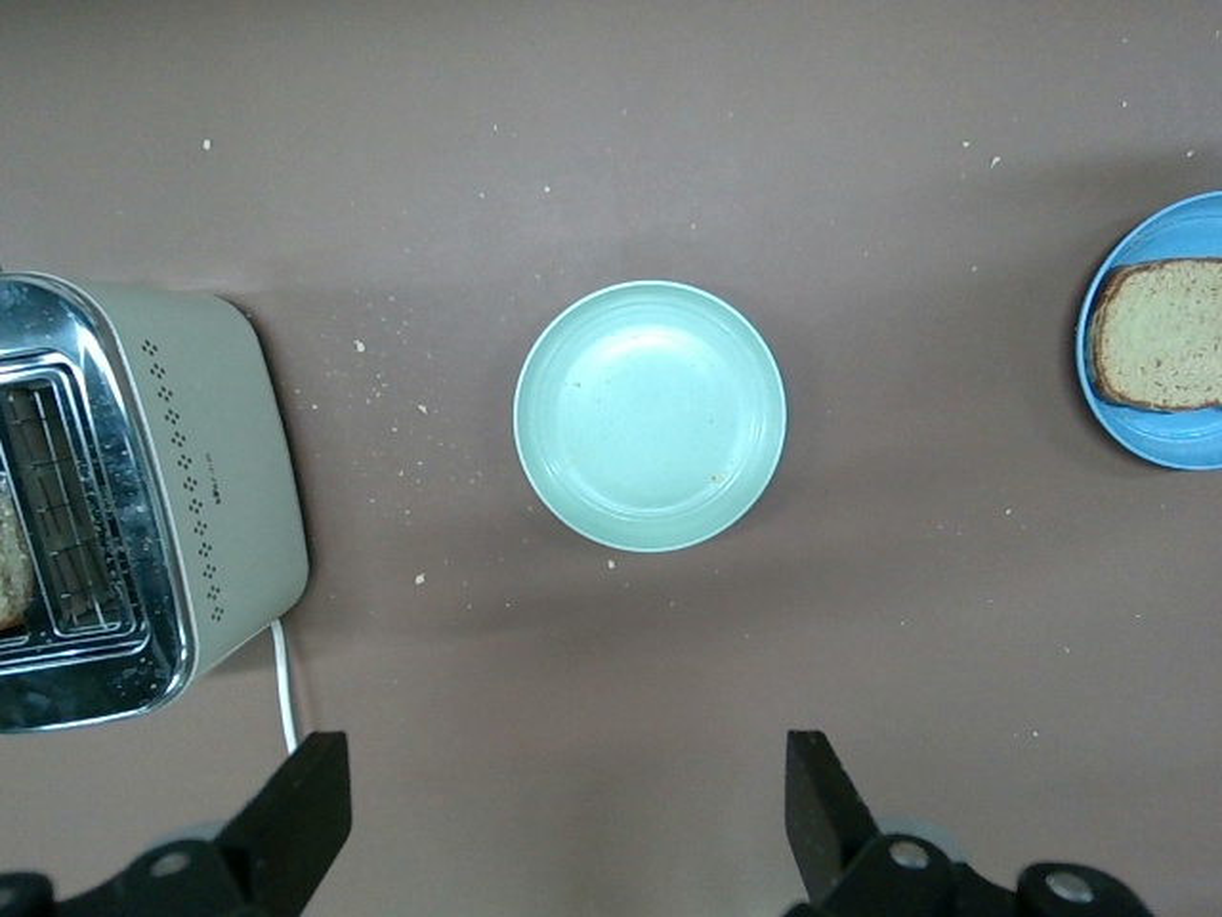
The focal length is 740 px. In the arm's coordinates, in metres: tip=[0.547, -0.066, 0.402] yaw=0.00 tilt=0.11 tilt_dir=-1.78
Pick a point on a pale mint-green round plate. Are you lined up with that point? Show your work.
Pale mint-green round plate: at (650, 415)
Going straight down, the gripper lands at: (615, 446)
Error right in the picture ≈ 0.027 m
Error up in the picture ≈ 0.023 m
Picture right, in the arm's axes = (cos(yaw), sin(yaw)) = (cos(0.00), sin(0.00)) = (1.000, 0.000)
Picture up, in the arm's axes = (-sin(yaw), cos(yaw)) = (0.000, 1.000)
Move = error right * picture right + error up * picture up = 0.027 * (1.000, 0.000) + 0.023 * (0.000, 1.000) = (0.027, 0.023) m
Target = tip + move = (0.547, -0.066) + (0.027, 0.023) = (0.574, -0.043) m
Distance to move = sqrt(0.027^2 + 0.023^2) = 0.035 m
Lined up (within 0.02 m)? 0.035 >= 0.02, so no
